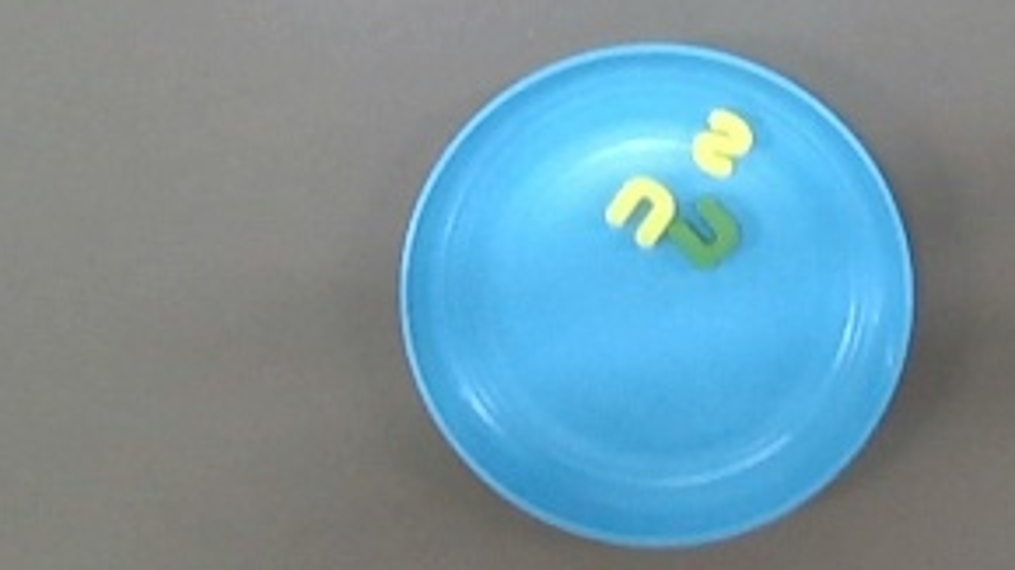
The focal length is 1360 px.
### I'm about to grab the blue plate. How wide is it?
7.7 in

